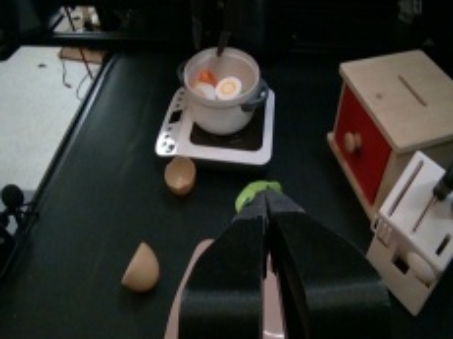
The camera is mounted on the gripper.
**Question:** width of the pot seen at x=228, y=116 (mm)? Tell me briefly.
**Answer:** The breadth of the pot seen at x=228, y=116 is about 116 mm.

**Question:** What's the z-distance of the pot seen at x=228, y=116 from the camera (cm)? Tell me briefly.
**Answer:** The pot seen at x=228, y=116 is at a depth of 45.8 cm.

